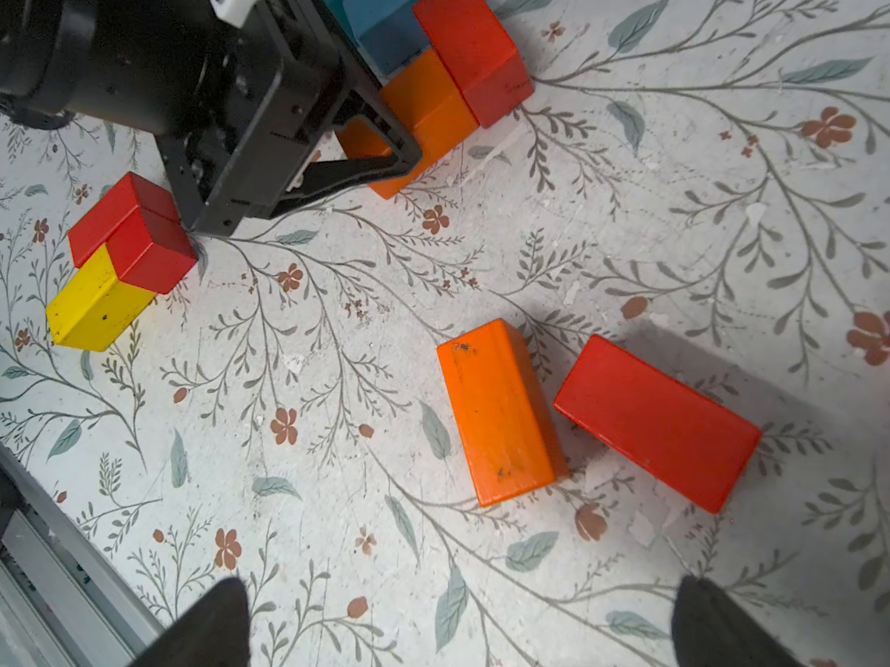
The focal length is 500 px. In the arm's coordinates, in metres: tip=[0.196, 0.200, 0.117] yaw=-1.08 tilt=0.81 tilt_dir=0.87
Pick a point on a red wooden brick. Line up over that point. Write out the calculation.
Red wooden brick: at (681, 436)
Where the gripper would land: (573, 543)
Gap right in the picture ≈ 0.042 m
Gap up in the picture ≈ 0.036 m
Picture right, in the arm's axes = (cos(yaw), sin(yaw)) = (cos(-1.08), sin(-1.08)) = (0.471, -0.882)
Picture up, in the arm's axes = (-sin(yaw), cos(yaw)) = (0.882, 0.471)
Move = gap right × picture right + gap up × picture up = 0.042 × (0.471, -0.882) + 0.036 × (0.882, 0.471) = (0.052, -0.020) m
Target = tip + move = (0.196, 0.200) + (0.052, -0.020) = (0.248, 0.180) m
Distance to move = √(0.052² + (-0.020)²) = 0.056 m
Lined up before the move (within 0.02 m)? 0.056 ≥ 0.02, so no
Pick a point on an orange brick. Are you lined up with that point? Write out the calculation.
Orange brick: at (493, 386)
Where the gripper would land: (573, 543)
Gap right in the picture ≈ -0.021 m
Gap up in the picture ≈ 0.053 m
Picture right, in the arm's axes = (cos(yaw), sin(yaw)) = (cos(-1.08), sin(-1.08)) = (0.471, -0.882)
Picture up, in the arm's axes = (-sin(yaw), cos(yaw)) = (0.882, 0.471)
Move = gap right × picture right + gap up × picture up = -0.021 × (0.471, -0.882) + 0.053 × (0.882, 0.471) = (0.037, 0.043) m
Target = tip + move = (0.196, 0.200) + (0.037, 0.043) = (0.233, 0.243) m
Distance to move = √(0.037² + 0.043²) = 0.057 m
Lined up (within 0.02 m)? 0.057 ≥ 0.02, so no
